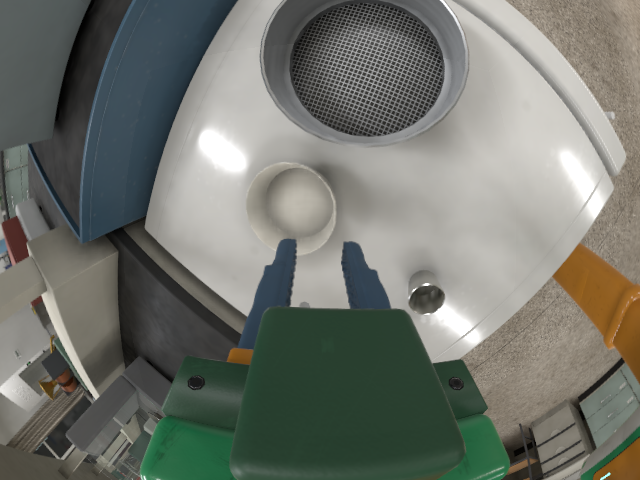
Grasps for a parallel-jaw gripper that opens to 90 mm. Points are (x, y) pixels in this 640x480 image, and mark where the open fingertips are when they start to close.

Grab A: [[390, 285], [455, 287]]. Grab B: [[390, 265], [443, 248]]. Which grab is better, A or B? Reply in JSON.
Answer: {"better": "A", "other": "misses"}

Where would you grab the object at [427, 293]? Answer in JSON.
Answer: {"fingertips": [[398, 292], [449, 279]]}

